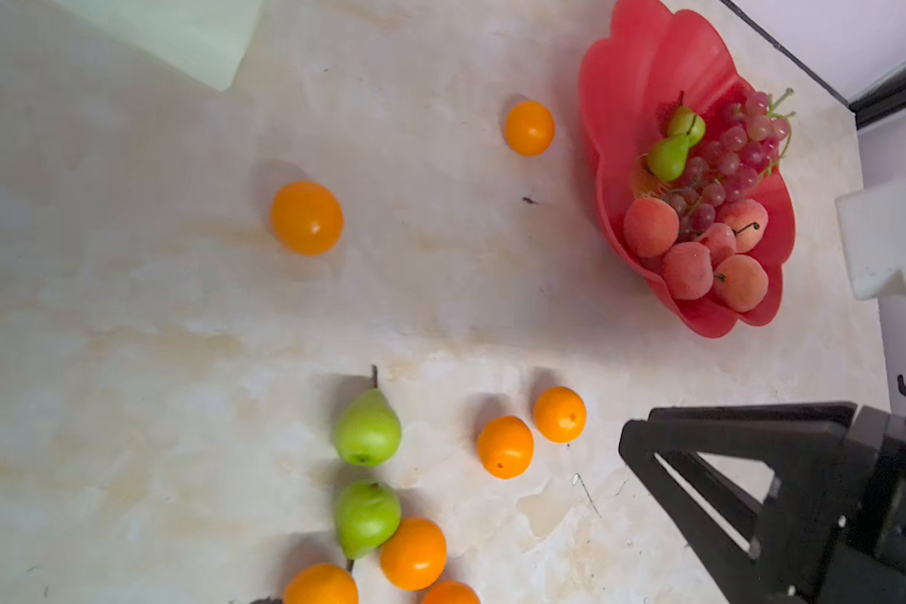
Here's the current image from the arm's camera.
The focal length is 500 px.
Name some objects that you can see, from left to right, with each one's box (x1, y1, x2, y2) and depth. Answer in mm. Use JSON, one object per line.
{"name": "orange fruit", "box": [270, 181, 344, 256], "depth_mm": 231}
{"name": "green pear", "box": [334, 388, 402, 466], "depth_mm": 233}
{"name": "green pear", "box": [335, 482, 401, 559], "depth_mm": 228}
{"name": "orange fruit", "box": [380, 517, 447, 591], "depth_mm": 236}
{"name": "orange fruit", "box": [478, 416, 534, 479], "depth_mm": 275}
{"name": "orange fruit", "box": [505, 100, 556, 156], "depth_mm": 321}
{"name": "orange fruit", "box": [533, 387, 586, 443], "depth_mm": 302}
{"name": "green pear", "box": [648, 133, 692, 183], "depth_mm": 399}
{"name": "green pear", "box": [666, 105, 707, 147], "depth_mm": 417}

